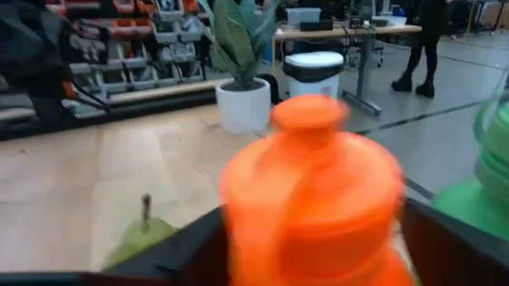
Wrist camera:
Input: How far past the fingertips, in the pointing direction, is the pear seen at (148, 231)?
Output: Approximately 11.3 cm.
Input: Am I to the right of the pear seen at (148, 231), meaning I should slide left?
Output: yep
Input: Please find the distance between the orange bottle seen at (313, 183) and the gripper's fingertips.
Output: About 2.2 cm straight-line.
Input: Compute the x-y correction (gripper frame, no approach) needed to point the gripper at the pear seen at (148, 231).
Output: Move the gripper 13.0 cm to the left and 8.4 cm down.
